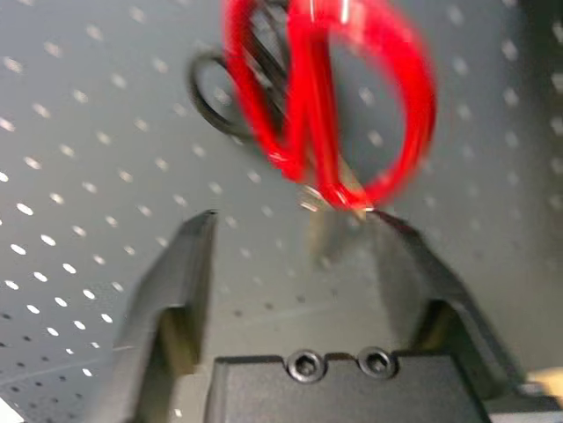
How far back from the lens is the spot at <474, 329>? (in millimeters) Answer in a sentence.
Seen from the camera, the spot at <474, 329> lies at a depth of 81 mm.
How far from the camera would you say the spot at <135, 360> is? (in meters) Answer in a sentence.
In camera coordinates, the spot at <135, 360> has a depth of 0.074 m.
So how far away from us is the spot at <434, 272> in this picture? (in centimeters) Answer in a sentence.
The range from the camera to the spot at <434, 272> is 9.7 cm.
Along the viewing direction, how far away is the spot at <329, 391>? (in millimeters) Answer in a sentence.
The depth of the spot at <329, 391> is 60 mm.
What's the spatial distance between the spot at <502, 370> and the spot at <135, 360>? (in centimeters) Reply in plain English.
Straight-line distance, the spot at <502, 370> to the spot at <135, 360>: 7.8 cm.
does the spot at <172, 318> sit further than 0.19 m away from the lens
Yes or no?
no
